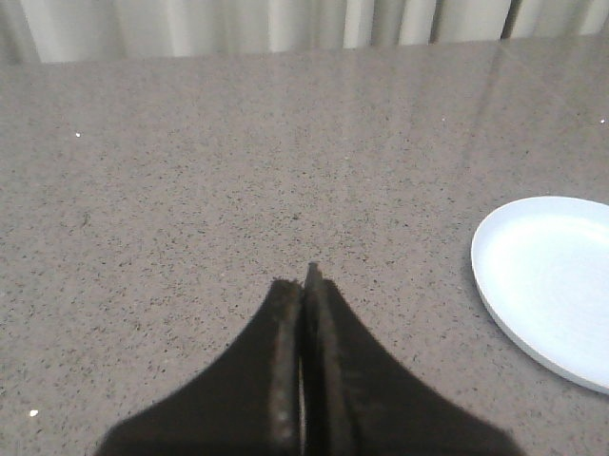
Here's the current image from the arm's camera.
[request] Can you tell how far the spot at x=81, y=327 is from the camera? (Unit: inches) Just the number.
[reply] 12.9
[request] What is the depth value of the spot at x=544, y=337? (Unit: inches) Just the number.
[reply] 12.8
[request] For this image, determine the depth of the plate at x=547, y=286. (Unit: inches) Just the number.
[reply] 14.1
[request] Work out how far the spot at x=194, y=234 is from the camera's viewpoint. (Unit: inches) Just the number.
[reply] 15.6
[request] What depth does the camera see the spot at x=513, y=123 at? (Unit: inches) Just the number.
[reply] 21.3
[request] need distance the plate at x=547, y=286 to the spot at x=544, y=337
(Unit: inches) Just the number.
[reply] 1.9
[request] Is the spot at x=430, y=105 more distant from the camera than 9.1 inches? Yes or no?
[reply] Yes.
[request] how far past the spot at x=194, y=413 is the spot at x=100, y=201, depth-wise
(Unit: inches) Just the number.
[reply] 14.3
